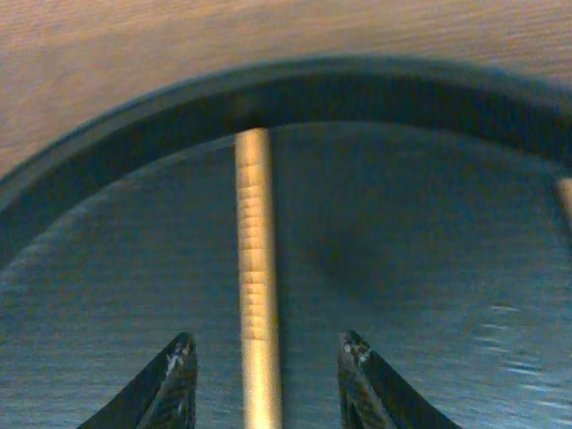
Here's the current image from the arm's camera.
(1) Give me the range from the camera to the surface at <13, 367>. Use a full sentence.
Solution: The estimated depth of the surface at <13, 367> from the camera is 13.7 centimetres.
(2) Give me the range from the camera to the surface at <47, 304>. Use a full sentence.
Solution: The estimated depth of the surface at <47, 304> from the camera is 14.0 centimetres.
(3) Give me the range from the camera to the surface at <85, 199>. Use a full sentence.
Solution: The estimated depth of the surface at <85, 199> from the camera is 14.5 centimetres.
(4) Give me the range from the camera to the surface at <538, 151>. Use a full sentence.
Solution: The estimated depth of the surface at <538, 151> from the camera is 13.1 centimetres.
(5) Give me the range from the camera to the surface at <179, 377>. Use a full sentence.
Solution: The estimated depth of the surface at <179, 377> from the camera is 7.6 centimetres.
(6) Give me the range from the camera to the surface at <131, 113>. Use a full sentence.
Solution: The estimated depth of the surface at <131, 113> from the camera is 13.1 centimetres.
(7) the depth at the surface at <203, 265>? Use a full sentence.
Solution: Measured from the camera, the surface at <203, 265> is 13.8 centimetres away.
